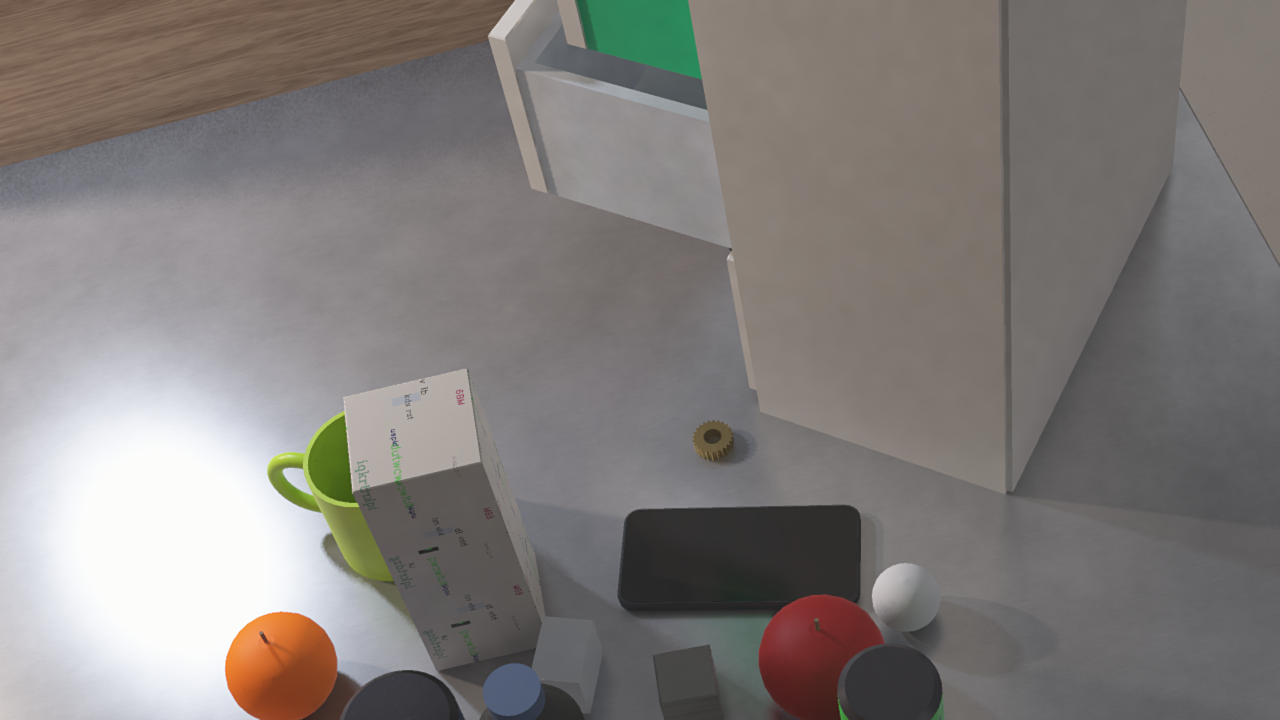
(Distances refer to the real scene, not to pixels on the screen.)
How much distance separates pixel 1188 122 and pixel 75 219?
32.19 inches

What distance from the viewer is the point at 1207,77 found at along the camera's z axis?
2.599 m

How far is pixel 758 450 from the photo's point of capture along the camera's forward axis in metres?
1.273

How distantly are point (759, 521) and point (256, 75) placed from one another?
572 millimetres

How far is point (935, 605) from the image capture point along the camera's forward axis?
1155 mm

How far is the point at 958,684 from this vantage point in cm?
115.0

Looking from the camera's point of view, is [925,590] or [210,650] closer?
[925,590]

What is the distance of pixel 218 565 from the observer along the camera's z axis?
1281 millimetres

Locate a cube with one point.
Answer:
(688,684)

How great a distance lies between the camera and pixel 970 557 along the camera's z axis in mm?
1201

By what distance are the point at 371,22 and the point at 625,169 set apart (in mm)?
415

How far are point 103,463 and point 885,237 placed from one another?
1.900 ft

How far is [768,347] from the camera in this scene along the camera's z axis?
122.8 centimetres

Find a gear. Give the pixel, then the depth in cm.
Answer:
[717,447], 126.8 cm

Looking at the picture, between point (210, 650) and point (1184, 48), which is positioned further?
point (1184, 48)

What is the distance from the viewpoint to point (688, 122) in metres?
1.112

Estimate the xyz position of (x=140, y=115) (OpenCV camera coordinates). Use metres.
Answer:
(-0.386, -0.189, 1.536)

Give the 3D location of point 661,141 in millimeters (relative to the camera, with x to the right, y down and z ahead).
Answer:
(12, -125, 1138)

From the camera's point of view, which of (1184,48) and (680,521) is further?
(1184,48)
